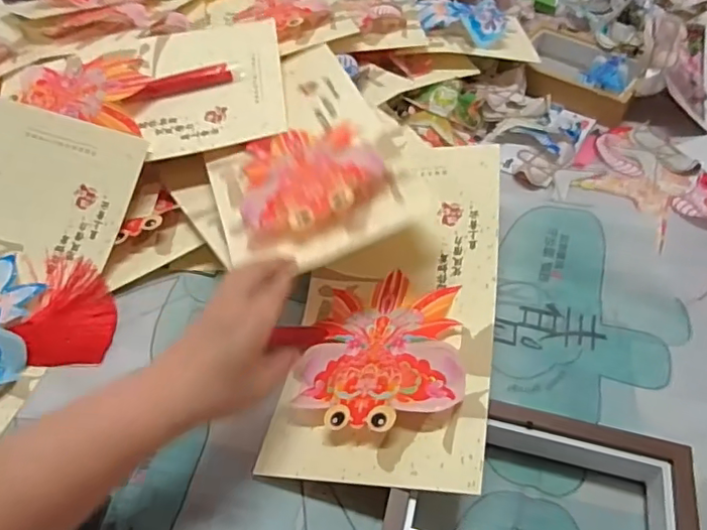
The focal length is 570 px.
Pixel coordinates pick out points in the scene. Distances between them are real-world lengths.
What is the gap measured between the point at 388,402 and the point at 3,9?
0.844 m

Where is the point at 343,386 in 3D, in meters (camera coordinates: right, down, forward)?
(-0.008, 0.094, 0.441)

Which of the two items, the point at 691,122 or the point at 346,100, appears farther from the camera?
the point at 691,122

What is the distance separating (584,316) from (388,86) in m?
0.339

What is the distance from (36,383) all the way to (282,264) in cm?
25.9

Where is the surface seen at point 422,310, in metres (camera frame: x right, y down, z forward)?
(0.057, 0.038, 0.473)

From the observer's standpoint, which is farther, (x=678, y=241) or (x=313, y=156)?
(x=678, y=241)

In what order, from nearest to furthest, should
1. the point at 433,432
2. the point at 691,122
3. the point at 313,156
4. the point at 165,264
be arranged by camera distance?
the point at 433,432
the point at 313,156
the point at 165,264
the point at 691,122

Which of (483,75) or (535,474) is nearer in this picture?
(535,474)

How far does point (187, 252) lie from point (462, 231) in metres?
0.271

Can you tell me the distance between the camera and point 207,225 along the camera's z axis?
56.1 centimetres

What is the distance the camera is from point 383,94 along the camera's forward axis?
2.167 feet

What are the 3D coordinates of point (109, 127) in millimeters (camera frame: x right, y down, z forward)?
(-247, -139, 576)

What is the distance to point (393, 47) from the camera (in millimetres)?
703

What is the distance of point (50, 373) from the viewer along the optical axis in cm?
50.4

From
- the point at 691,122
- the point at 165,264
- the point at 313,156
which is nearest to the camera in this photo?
the point at 313,156

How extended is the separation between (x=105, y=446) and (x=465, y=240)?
33.1 cm

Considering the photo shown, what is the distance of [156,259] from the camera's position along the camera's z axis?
573mm

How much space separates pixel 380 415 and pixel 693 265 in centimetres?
37.2

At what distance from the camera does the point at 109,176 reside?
1.858 feet

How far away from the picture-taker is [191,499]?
432 mm

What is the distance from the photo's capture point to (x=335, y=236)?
45.8 cm

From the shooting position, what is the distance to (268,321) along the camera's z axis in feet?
1.280
